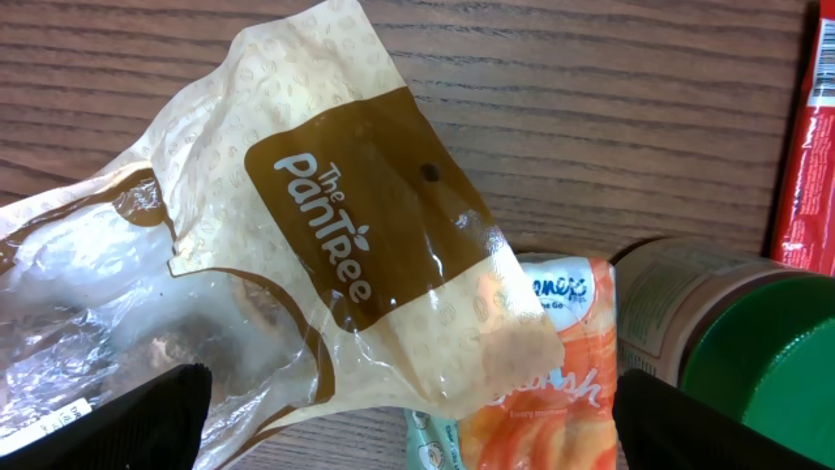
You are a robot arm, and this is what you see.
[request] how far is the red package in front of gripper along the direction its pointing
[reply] The red package: 84 millimeters.
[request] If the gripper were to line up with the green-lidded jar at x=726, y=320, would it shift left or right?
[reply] The answer is right.
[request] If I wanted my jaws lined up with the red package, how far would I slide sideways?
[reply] 160 millimeters right or so.
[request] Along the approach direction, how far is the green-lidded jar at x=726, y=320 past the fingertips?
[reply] Something like 24 millimeters.
